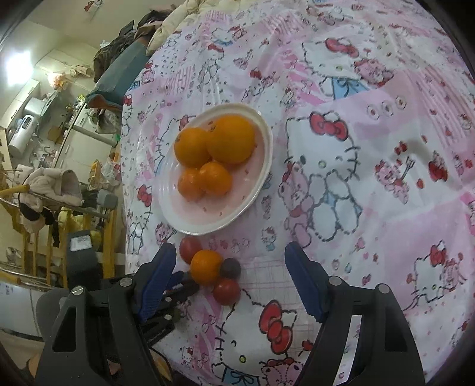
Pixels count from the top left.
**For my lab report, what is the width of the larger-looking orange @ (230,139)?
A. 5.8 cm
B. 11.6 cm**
A

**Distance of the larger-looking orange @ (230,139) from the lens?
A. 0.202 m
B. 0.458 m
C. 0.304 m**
A

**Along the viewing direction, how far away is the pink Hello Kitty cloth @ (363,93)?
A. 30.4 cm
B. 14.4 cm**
B

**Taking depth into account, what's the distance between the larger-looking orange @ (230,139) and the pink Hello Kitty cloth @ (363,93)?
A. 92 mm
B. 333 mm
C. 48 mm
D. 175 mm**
D

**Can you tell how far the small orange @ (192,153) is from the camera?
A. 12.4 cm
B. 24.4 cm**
B

